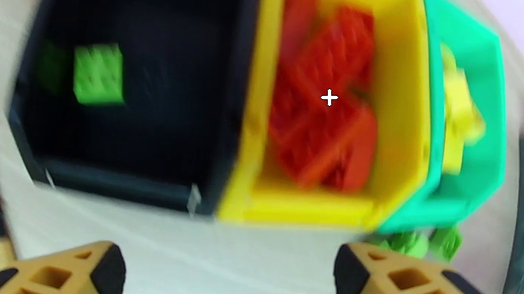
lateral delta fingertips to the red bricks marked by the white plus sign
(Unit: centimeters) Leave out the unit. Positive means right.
6.2

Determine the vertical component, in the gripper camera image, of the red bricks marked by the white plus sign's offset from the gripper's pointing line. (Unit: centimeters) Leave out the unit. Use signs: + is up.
0.1

